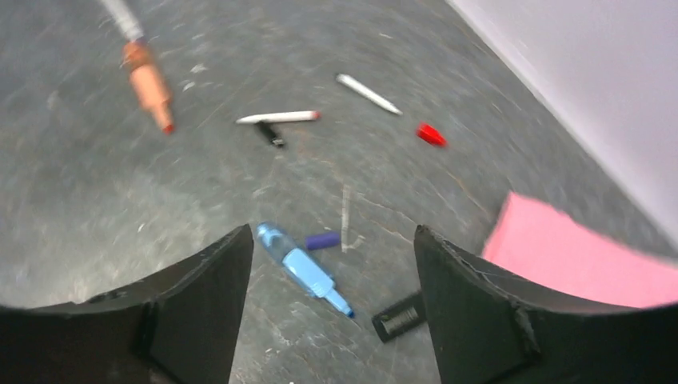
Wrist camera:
> Someone told to hand over the right one of the orange marker at [153, 95] and the blue marker at [312, 278], as seen in this photo, gives the orange marker at [153, 95]. Was that wrong?
yes
> Taking the orange marker at [153, 95] as zero, is the gripper's sideways error toward the camera's left or right?
right
